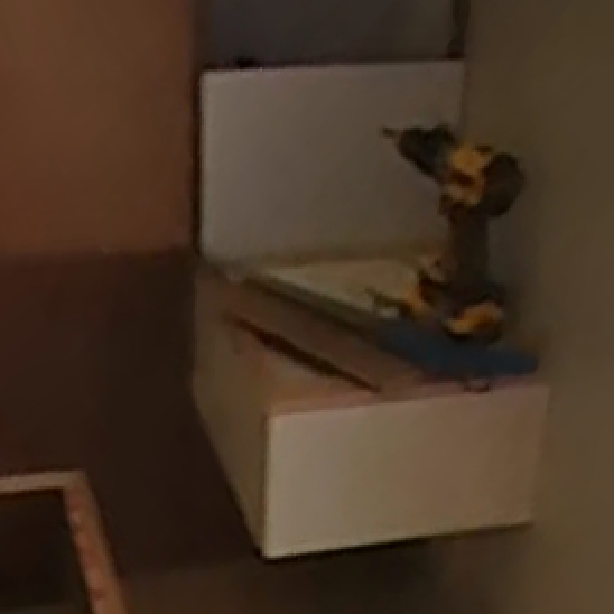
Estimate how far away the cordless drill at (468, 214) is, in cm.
185.9
